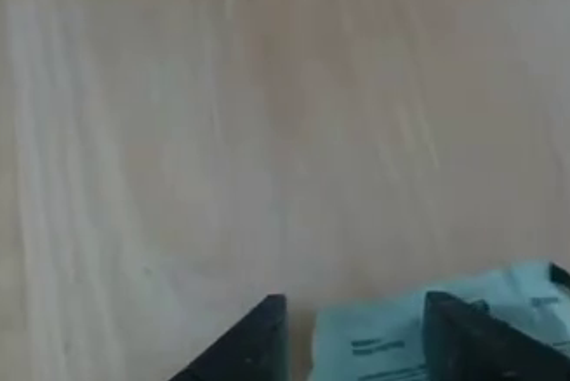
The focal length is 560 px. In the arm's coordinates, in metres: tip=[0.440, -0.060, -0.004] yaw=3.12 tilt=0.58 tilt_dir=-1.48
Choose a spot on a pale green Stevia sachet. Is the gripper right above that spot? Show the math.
Pale green Stevia sachet: pixel (386, 380)
Where the gripper would land: (351, 311)
Offset right in the image ≈ 0.006 m
Offset up in the image ≈ -0.013 m
Image right, in the arm's axes = (cos(yaw), sin(yaw)) = (cos(3.12), sin(3.12)) = (-1.000, 0.022)
Image up, in the arm's axes = (-sin(yaw), cos(yaw)) = (-0.022, -1.000)
Move = offset right × image right + offset up × image up = 0.006 × (-1.000, 0.022) + (-0.013) × (-0.022, -1.000) = (-0.006, 0.013) m
New position = tip + move = (0.440, -0.060) + (-0.006, 0.013) = (0.434, -0.047) m
Distance to move = √((-0.006)² + 0.013²) = 0.014 m
Lined up (within 0.02 m)? 0.014 < 0.02, so yes
